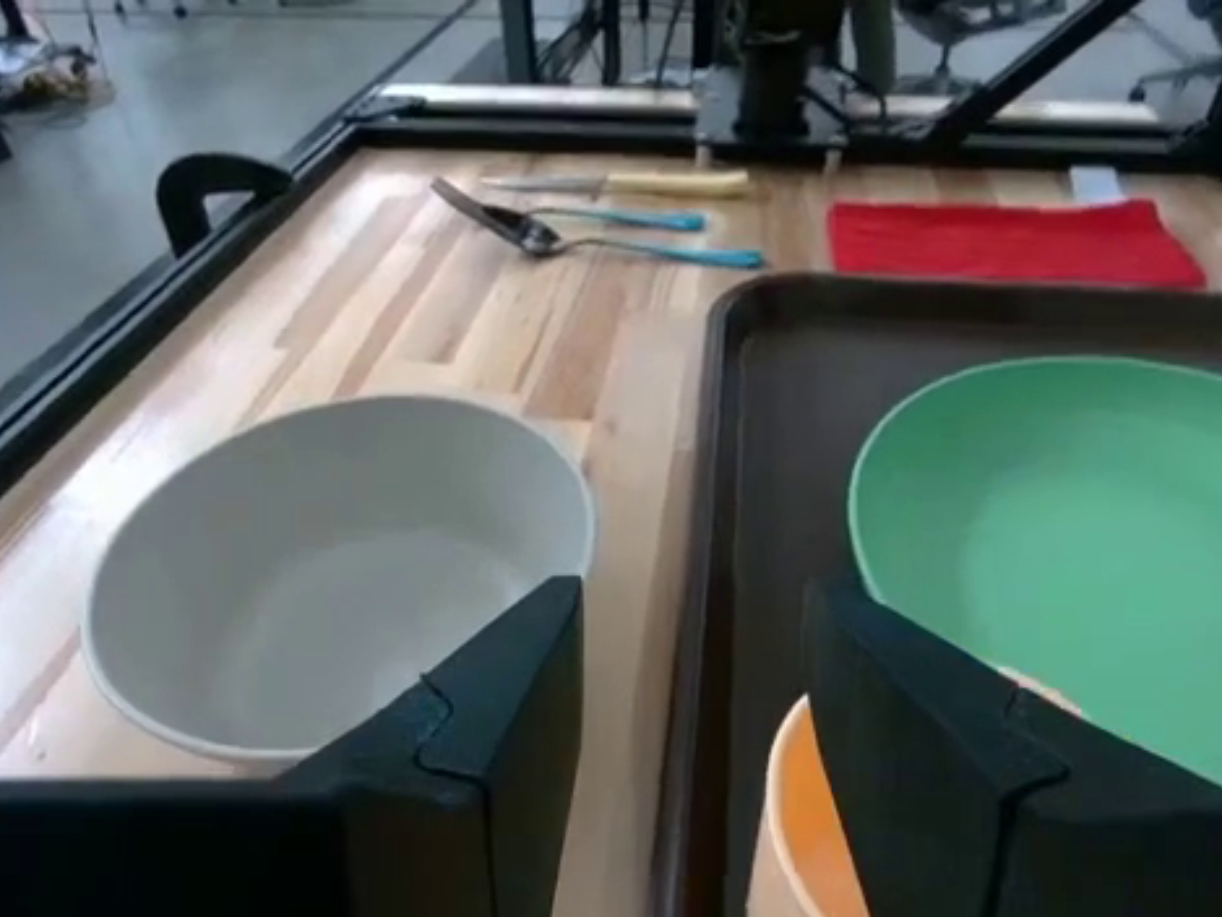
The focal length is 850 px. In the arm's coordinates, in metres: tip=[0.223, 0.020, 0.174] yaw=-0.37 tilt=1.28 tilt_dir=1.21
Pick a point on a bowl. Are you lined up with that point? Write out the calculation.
Bowl: at (337, 545)
Where the gripper would land if lowered straight down: below the picture
Gap right in the picture ≈ -0.142 m
Gap up in the picture ≈ 0.198 m
Picture right, in the arm's axes = (cos(yaw), sin(yaw)) = (cos(-0.37), sin(-0.37)) = (0.932, -0.362)
Picture up, in the arm's axes = (-sin(yaw), cos(yaw)) = (0.362, 0.932)
Move = gap right * picture right + gap up * picture up = -0.142 * (0.932, -0.362) + 0.198 * (0.362, 0.932) = (-0.061, 0.236) m
Goal = tip + move = (0.223, 0.020) + (-0.061, 0.236) = (0.162, 0.256) m
Distance to move = sqrt((-0.061)^2 + 0.236^2) = 0.244 m
Lined up (within 0.02 m)? 0.244 >= 0.02, so no
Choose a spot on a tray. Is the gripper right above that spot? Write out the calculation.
Tray: at (827, 342)
Where the gripper would land if lowered straight down: below the picture
Gap right in the picture ≈ 0.102 m
Gap up in the picture ≈ 0.374 m
Picture right, in the arm's axes = (cos(yaw), sin(yaw)) = (cos(-0.37), sin(-0.37)) = (0.932, -0.362)
Picture up, in the arm's axes = (-sin(yaw), cos(yaw)) = (0.362, 0.932)
Move = gap right * picture right + gap up * picture up = 0.102 * (0.932, -0.362) + 0.374 * (0.362, 0.932) = (0.230, 0.312) m
Goal = tip + move = (0.223, 0.020) + (0.230, 0.312) = (0.453, 0.332) m
Distance to move = sqrt(0.230^2 + 0.312^2) = 0.388 m
Lined up (within 0.02 m)? 0.388 >= 0.02, so no
